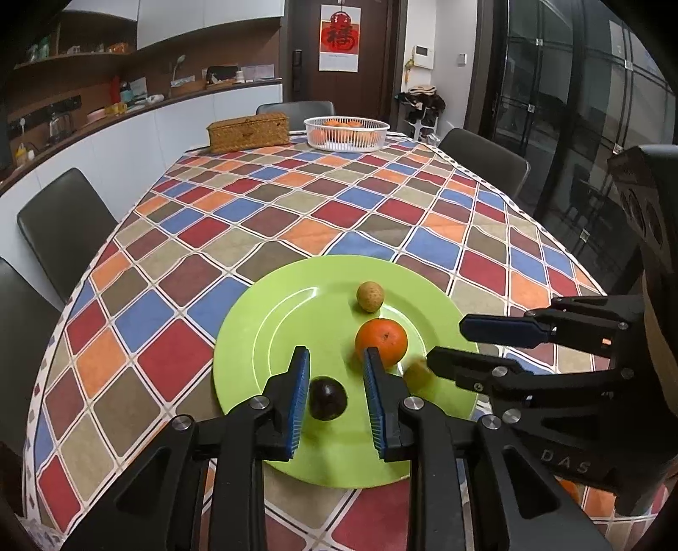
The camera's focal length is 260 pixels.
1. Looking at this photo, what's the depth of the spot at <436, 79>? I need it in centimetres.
Estimated at 153.8 centimetres.
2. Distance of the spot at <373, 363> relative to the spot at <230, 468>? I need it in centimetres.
Just about 7.1 centimetres.
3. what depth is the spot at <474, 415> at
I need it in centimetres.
Maybe 17.5 centimetres.
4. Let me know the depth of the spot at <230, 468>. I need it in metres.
0.051 metres.
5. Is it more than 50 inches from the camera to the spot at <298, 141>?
no
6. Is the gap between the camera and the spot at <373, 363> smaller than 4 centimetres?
no
